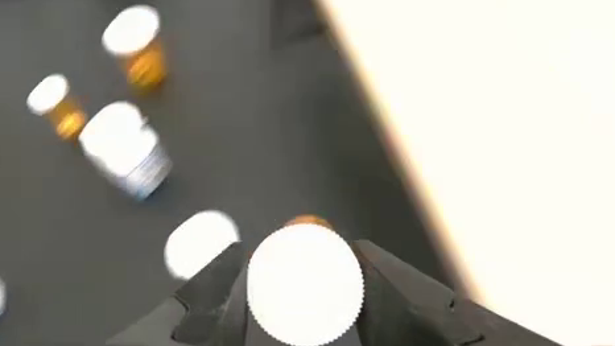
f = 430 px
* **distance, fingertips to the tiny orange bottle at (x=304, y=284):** 2 cm
